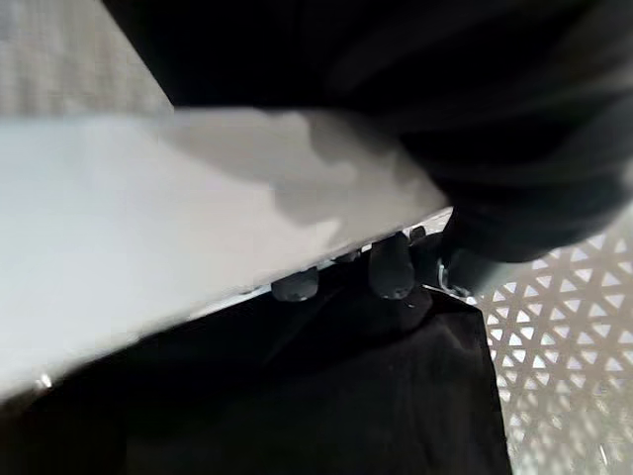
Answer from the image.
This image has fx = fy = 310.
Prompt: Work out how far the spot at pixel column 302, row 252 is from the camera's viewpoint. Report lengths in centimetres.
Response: About 6.6 centimetres.

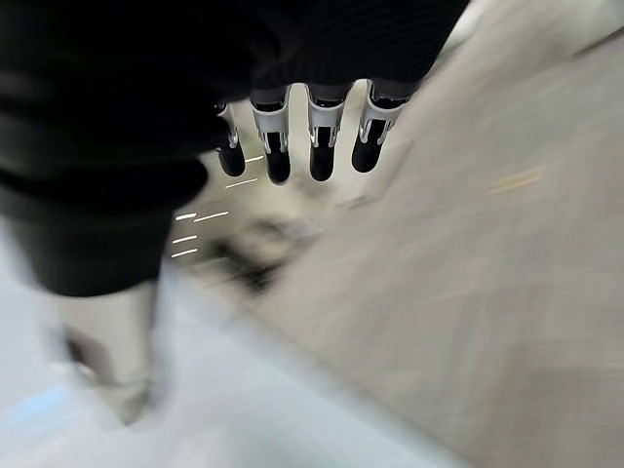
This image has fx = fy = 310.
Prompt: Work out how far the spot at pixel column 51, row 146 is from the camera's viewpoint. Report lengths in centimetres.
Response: About 5.1 centimetres.

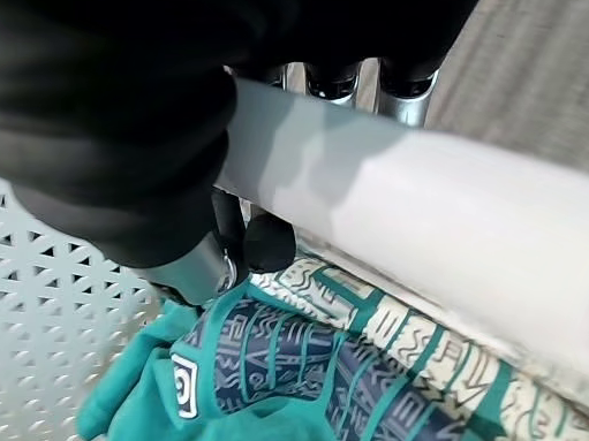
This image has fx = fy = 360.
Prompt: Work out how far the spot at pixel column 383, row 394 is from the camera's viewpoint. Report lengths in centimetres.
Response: About 12.5 centimetres.

